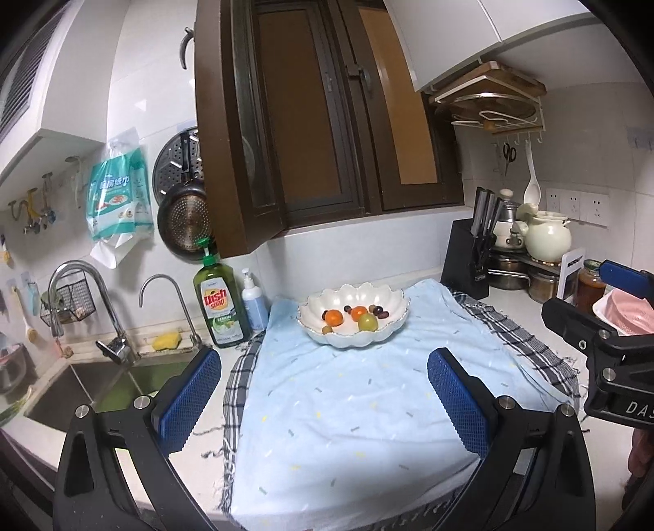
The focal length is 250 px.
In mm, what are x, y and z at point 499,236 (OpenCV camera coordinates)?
(561, -131, 654)

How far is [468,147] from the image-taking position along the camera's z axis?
724 mm

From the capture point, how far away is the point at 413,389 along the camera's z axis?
40.1 centimetres

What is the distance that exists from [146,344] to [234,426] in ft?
1.822

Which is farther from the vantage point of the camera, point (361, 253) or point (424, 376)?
point (361, 253)

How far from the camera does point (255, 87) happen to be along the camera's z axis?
527mm

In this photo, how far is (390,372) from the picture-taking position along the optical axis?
0.459 metres

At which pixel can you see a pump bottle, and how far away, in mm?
(254, 302), 666 mm

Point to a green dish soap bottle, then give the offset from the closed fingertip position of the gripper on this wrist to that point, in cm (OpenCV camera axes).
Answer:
(223, 304), offset (-25.9, 3.5, 47.9)

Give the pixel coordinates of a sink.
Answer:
(102, 384)

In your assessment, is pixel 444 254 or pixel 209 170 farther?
pixel 444 254

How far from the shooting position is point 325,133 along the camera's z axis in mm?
776

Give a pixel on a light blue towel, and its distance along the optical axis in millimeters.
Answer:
(348, 413), 379 millimeters

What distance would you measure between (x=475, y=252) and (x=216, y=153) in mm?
669

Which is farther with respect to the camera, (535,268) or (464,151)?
(464,151)

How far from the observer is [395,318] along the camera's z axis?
24.45 inches

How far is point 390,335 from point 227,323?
0.419 metres

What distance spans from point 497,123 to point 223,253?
793mm

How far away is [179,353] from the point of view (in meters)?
0.652

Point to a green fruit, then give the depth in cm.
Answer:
(367, 322), 59.1 cm

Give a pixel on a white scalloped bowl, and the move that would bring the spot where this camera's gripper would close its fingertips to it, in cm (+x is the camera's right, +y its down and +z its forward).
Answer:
[354, 338], offset (6.3, 9.1, 38.1)

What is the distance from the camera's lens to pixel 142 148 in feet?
1.766

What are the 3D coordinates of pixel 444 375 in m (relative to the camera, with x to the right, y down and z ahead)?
(0.051, 0.042, 0.092)
